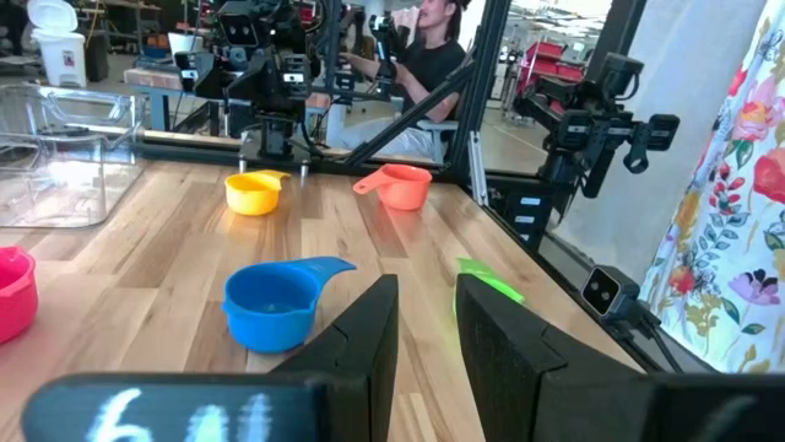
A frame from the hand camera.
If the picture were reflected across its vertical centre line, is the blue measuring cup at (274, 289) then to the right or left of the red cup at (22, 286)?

left

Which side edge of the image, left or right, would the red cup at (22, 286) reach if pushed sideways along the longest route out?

right

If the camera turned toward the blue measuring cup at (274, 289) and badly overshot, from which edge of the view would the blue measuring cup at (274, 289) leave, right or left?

right

